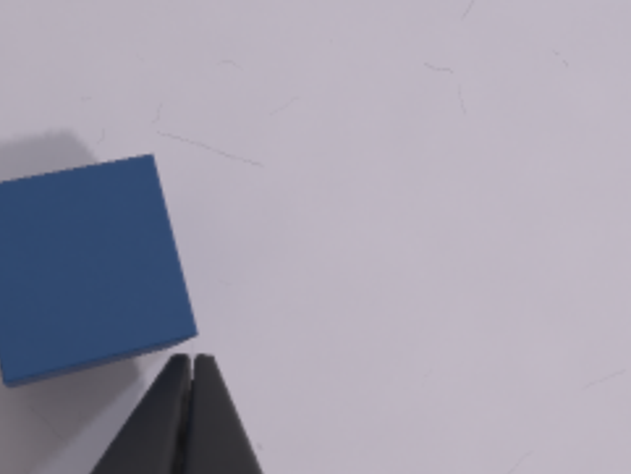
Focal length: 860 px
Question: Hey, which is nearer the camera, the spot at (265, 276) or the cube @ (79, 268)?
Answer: Comparing the spot at (265, 276) and the cube @ (79, 268), the smaller distance from the camera belongs to the cube @ (79, 268).

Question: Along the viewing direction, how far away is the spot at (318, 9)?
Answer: The distance from the camera to the spot at (318, 9) comes out to 22.2 centimeters.

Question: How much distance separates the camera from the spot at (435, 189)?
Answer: In this image, the depth of the spot at (435, 189) is roughly 22.3 centimeters.

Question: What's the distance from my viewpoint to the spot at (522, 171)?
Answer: In camera coordinates, the spot at (522, 171) has a depth of 23.2 centimeters.

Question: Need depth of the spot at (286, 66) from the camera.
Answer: Relative to the camera, the spot at (286, 66) sits at a depth of 21.7 centimeters.

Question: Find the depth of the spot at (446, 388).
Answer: The spot at (446, 388) sits 21.3 centimeters from the camera.

